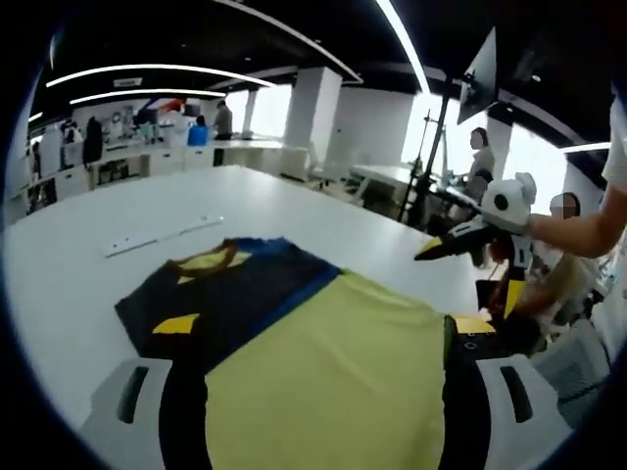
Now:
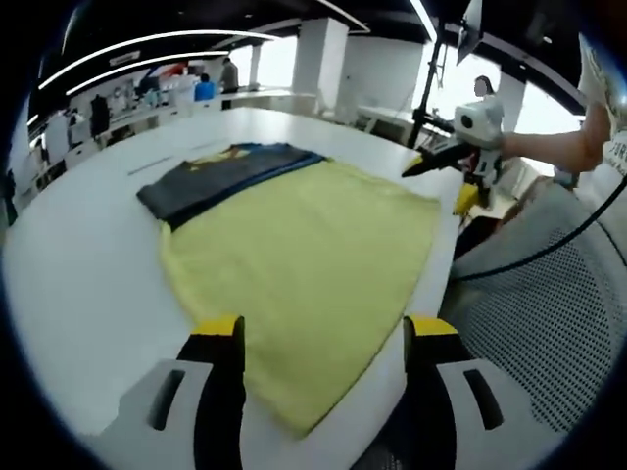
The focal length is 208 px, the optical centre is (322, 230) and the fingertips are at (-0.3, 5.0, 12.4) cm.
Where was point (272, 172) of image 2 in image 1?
[283, 306]
